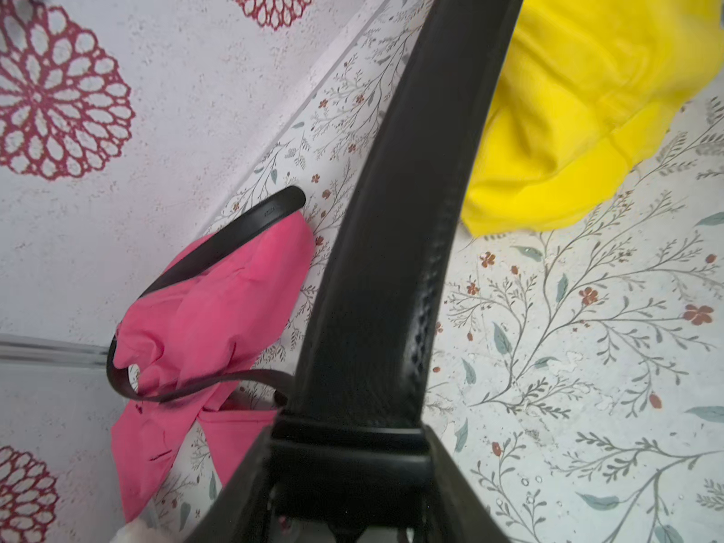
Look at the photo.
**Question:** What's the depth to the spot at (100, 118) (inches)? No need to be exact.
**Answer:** 16 inches.

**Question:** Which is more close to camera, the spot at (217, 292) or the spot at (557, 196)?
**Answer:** The spot at (557, 196).

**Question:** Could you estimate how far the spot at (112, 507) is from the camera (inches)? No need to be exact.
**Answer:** 18 inches.

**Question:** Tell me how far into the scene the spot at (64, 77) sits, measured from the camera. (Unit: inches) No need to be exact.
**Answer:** 15 inches.

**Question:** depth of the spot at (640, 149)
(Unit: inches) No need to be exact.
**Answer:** 11 inches.

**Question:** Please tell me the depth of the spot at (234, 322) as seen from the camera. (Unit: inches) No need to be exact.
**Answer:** 15 inches.

